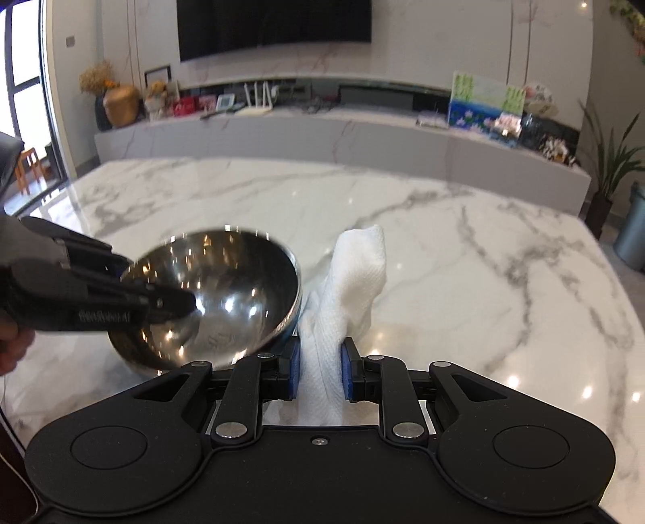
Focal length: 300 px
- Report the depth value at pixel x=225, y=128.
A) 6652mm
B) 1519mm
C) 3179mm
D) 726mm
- B
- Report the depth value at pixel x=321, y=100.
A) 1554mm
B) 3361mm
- A
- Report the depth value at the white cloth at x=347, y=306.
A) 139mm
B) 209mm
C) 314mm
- A
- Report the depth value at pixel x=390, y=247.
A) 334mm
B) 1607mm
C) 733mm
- A
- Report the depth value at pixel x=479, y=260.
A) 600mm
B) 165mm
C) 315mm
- C
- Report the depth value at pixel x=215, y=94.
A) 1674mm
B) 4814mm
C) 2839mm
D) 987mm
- A
